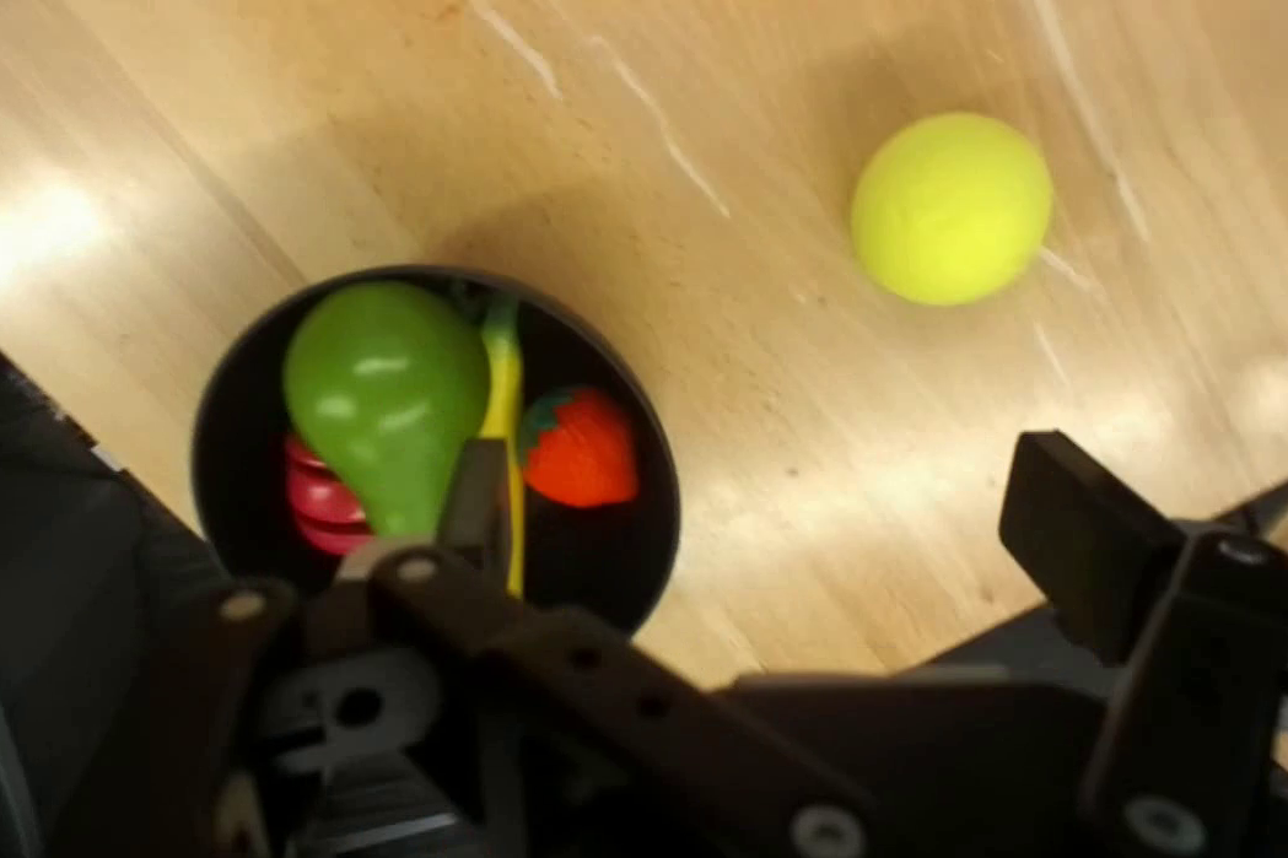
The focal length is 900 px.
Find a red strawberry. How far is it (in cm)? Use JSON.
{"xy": [583, 447], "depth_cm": 32.2}
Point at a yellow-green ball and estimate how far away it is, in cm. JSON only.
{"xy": [950, 210], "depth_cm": 27.0}
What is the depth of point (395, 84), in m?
0.32
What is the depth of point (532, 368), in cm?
35.5
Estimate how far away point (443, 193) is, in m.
0.33
